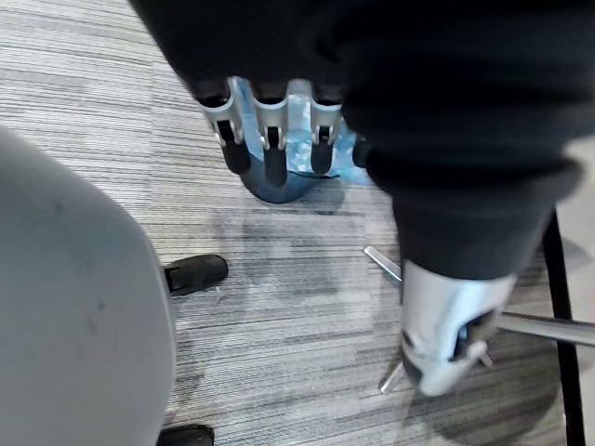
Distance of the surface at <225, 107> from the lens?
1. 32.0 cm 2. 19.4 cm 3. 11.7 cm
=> 3. 11.7 cm
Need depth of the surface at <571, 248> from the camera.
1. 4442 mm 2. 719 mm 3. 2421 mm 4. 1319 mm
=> 2. 719 mm
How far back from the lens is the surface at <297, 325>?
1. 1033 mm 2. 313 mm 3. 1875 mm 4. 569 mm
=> 4. 569 mm
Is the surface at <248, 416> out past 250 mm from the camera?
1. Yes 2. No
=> 1. Yes
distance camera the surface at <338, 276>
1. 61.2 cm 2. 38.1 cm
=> 1. 61.2 cm
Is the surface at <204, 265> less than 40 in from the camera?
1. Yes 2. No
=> 1. Yes
